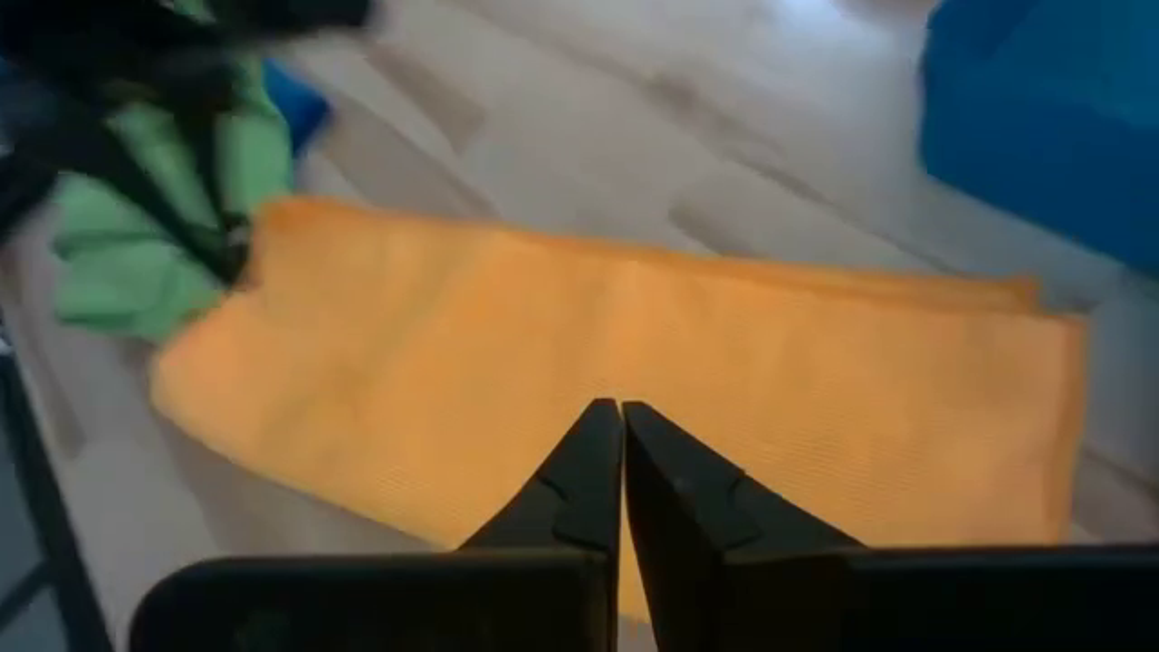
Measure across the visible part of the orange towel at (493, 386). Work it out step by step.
True size ≈ 42.5 cm
Edges: (166, 347), (1072, 456)
Size in the image = √((1072 - 166)² + (456 - 347)²) = 913 px
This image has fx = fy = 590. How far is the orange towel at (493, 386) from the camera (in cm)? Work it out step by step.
Depth = focal length · true size / size in the image = 590 · 42.5 / 913 = 27.5 cm
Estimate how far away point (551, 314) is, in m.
0.273
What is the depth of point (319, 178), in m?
0.365
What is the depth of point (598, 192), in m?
0.295
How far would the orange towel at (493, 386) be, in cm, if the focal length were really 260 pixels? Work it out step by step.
Depth = focal length · true size / size in the image = 260 · 42.5 / 913 = 12.1 cm
